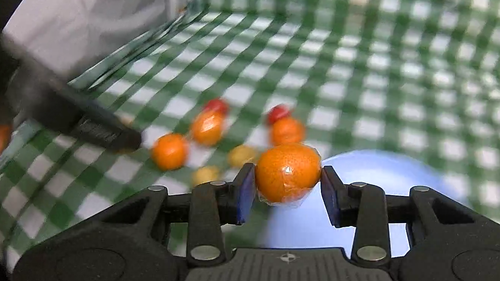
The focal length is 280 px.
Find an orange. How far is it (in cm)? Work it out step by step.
Location: (288, 169)
Edges: (286, 143), (290, 201)
Size in the image = √((290 - 286)² + (201 - 143)²) = 58 px
Real size ≈ 2.9 cm
Depth = focal length × real size / size in the image = 280 × 2.9 / 58 = 14.0 cm
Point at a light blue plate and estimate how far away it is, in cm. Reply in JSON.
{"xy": [301, 227], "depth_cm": 23.9}
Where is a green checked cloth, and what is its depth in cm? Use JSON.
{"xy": [409, 4], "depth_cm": 49.2}
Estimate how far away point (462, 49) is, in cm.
49.8
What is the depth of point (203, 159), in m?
0.302
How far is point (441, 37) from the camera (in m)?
0.502
